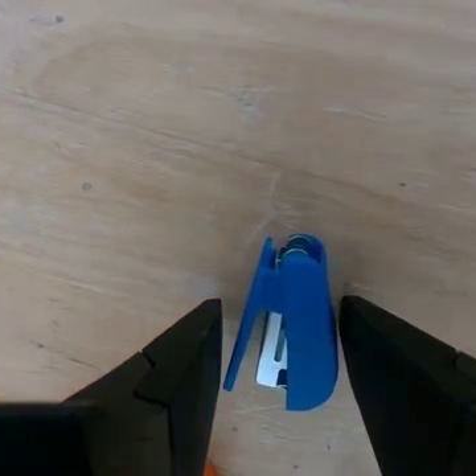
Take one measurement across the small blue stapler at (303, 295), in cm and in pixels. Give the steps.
True size ≈ 3.8 cm
Edges: (278, 386), (319, 239)
Size in the image = √((319 − 278)² + (386 − 239)²) = 153 px
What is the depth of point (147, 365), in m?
0.07
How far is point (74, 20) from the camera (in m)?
0.09
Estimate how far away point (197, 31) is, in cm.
8.8
